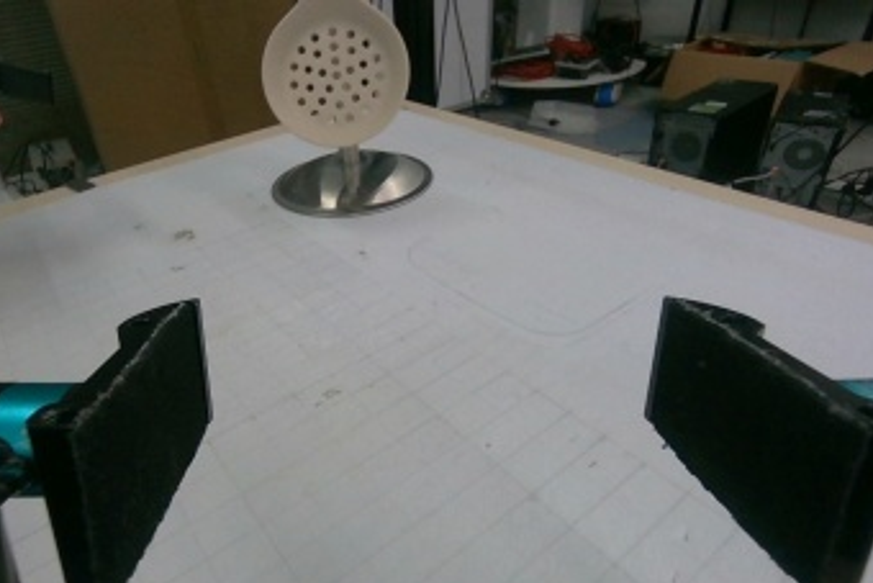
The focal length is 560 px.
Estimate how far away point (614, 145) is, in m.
2.301
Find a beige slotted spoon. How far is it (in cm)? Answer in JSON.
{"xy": [335, 70], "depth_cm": 45.2}
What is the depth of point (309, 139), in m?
0.462
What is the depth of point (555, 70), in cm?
275.0
